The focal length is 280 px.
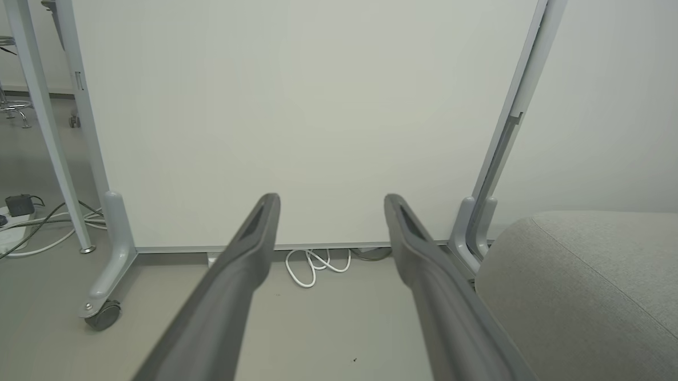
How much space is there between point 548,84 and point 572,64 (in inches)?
2.94

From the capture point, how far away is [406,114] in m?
0.686

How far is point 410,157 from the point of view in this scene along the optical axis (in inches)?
29.40

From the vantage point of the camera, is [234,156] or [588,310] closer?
[588,310]

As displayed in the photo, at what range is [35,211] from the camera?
92.7 centimetres

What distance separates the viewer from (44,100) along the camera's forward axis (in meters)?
0.643

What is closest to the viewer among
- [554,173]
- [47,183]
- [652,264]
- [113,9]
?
[652,264]

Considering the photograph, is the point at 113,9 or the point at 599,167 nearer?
the point at 113,9

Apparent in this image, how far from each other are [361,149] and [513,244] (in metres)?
0.399

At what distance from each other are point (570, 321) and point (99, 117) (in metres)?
0.961

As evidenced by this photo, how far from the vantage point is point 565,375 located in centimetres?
42.9

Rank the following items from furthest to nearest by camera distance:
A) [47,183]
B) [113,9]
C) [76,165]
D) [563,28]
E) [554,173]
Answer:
[76,165] → [47,183] → [554,173] → [563,28] → [113,9]

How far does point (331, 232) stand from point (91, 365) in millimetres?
592

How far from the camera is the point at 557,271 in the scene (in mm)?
470

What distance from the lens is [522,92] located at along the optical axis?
713 millimetres

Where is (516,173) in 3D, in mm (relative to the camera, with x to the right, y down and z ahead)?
(538, -50, 832)

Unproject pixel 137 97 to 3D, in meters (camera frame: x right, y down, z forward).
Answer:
(-0.421, -0.195, 0.573)

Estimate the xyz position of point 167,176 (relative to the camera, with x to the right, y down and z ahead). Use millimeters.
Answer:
(-407, -33, 664)

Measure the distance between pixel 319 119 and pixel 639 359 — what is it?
66.4 centimetres

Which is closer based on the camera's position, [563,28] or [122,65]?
[122,65]

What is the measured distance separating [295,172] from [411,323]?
48.3 cm

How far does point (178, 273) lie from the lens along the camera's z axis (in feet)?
2.550

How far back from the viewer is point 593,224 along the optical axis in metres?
0.519
